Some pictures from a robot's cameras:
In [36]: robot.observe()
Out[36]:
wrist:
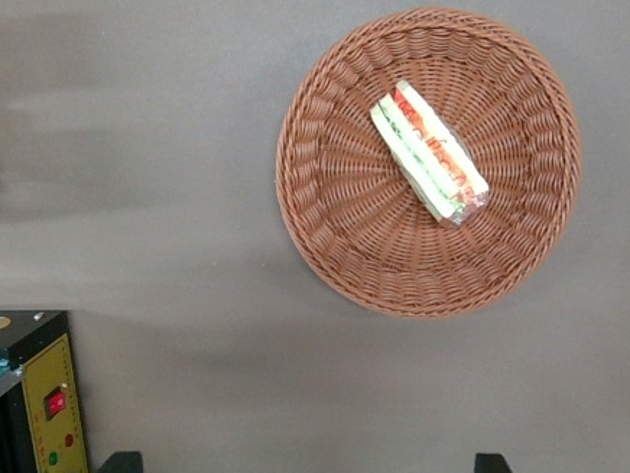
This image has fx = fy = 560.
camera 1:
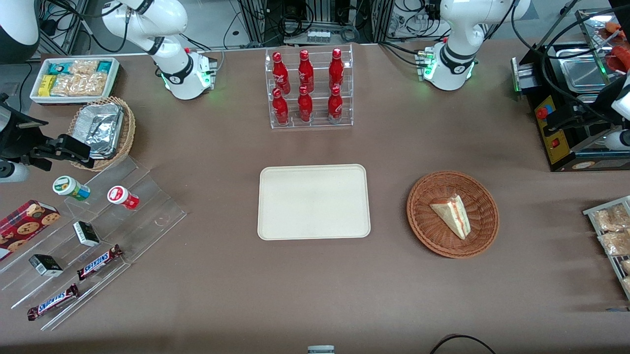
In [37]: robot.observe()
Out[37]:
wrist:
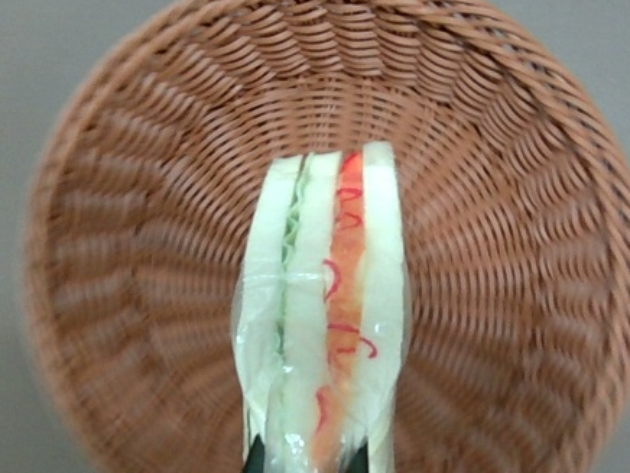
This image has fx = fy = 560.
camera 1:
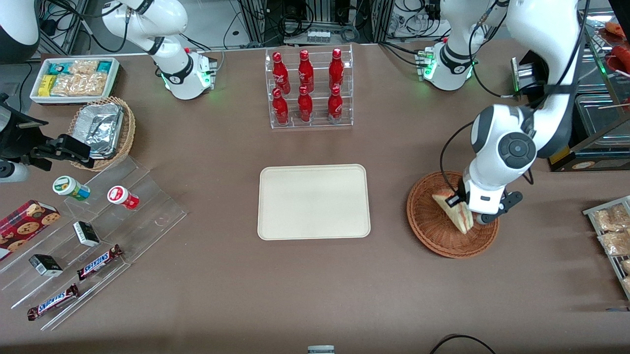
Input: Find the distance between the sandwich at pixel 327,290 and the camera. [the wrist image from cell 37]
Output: Roughly 16.0 centimetres from the viewpoint.
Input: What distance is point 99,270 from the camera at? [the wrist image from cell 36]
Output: 63.5 centimetres.
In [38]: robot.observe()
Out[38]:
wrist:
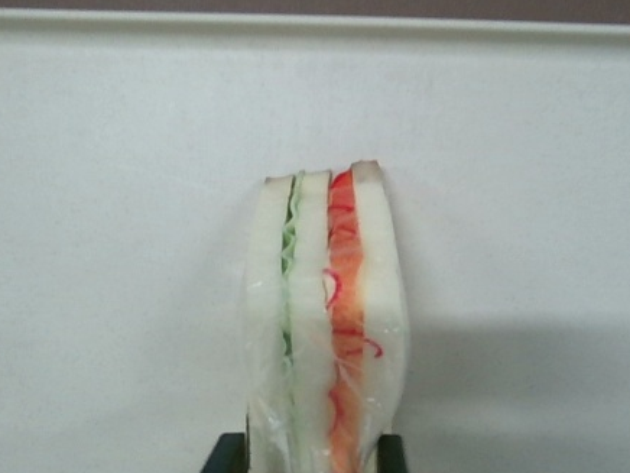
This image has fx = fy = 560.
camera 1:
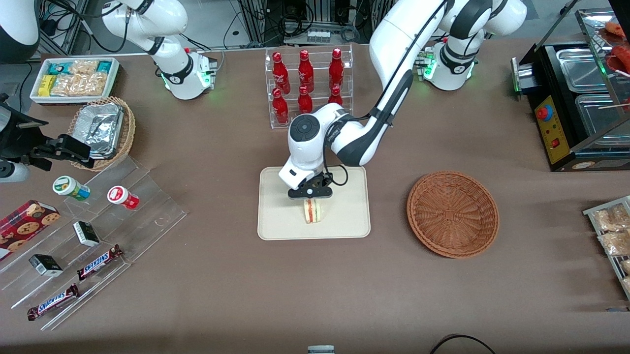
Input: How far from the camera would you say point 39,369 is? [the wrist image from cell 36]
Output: The camera is 57.8 centimetres from point 39,369.
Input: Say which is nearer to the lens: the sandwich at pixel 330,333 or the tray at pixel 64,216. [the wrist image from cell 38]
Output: The sandwich is closer to the camera.
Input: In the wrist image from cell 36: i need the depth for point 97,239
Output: Around 62.8 centimetres.
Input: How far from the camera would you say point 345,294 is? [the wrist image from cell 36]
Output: I'd say 56.9 centimetres.
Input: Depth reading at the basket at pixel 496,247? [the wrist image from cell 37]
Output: The depth is 28.4 centimetres.
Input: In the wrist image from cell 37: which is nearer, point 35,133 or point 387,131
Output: Point 387,131, by the look of it.
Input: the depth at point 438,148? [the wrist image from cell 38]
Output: Roughly 22.3 centimetres.
